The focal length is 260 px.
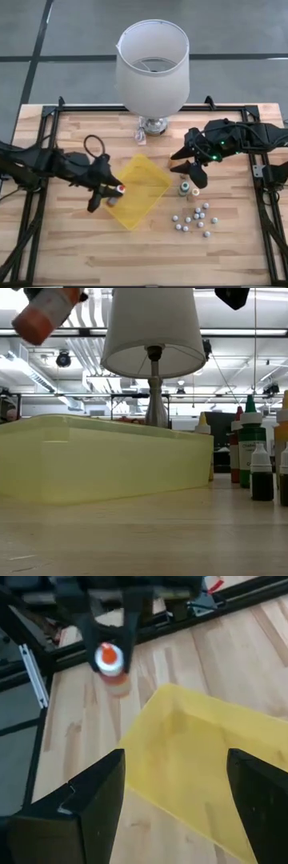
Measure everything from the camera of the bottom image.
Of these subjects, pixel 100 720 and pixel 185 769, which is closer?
pixel 185 769

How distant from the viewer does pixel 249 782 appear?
0.09 meters

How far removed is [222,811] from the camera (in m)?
0.37

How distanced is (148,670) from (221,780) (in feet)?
0.99

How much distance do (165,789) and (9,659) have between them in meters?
2.56

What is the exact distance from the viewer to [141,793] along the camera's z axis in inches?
16.94

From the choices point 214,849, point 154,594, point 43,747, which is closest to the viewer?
point 154,594

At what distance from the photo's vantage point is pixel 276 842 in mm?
74

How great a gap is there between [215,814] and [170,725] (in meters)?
0.18

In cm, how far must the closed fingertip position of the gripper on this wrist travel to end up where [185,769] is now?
32.9

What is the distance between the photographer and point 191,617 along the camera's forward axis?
1.969ft

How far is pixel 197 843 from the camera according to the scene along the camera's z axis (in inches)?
14.23

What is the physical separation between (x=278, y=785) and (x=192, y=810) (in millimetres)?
338

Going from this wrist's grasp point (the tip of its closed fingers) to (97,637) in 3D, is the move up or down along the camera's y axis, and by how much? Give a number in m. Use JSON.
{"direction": "up", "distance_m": 0.100}

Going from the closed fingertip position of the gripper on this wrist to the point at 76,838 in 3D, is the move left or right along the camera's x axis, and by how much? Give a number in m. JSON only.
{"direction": "left", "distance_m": 0.031}

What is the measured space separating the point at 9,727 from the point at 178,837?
197.5 centimetres

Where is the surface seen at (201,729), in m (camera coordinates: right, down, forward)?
(0.101, 0.017, 0.455)

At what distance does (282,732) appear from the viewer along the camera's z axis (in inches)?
14.10

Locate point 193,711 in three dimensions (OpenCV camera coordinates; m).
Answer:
(0.090, -0.015, 0.470)

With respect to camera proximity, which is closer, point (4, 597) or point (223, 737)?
point (223, 737)

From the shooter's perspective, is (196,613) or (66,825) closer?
(66,825)

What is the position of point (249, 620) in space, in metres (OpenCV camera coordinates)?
(0.234, -0.220, 0.559)

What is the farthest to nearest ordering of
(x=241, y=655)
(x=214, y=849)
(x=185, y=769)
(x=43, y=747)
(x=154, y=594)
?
(x=43, y=747)
(x=241, y=655)
(x=185, y=769)
(x=214, y=849)
(x=154, y=594)

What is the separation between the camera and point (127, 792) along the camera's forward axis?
1.452 feet

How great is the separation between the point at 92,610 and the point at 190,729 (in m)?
0.28

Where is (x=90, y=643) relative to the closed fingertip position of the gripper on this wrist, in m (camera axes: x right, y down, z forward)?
(-0.068, -0.093, 0.148)

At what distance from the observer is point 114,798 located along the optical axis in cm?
8.6
